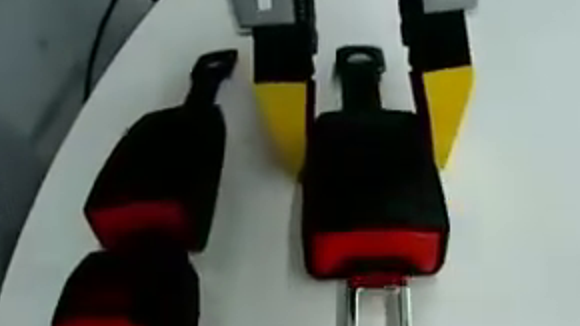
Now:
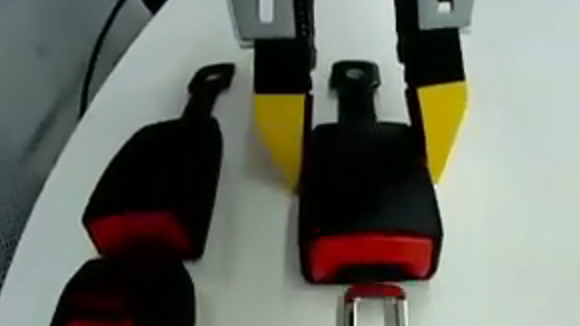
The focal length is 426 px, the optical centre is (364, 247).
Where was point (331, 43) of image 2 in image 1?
[332, 28]
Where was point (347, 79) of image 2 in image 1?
[350, 64]
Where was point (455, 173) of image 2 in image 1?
[460, 160]
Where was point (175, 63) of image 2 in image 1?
[176, 50]
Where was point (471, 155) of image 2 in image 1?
[476, 141]
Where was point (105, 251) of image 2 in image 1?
[107, 243]
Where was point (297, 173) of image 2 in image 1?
[300, 161]
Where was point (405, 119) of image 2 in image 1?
[410, 106]
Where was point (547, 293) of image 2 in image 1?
[553, 285]
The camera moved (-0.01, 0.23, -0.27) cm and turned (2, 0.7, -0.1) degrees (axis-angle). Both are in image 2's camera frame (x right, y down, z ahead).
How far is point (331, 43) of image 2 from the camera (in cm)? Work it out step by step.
Match in image 1: (332, 28)
Lens distortion: too large to triangulate
Estimated depth ≈ 28.5 cm
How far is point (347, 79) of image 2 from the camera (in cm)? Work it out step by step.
Match in image 1: (350, 64)
Lens distortion: too large to triangulate
Estimated depth ≈ 23.0 cm
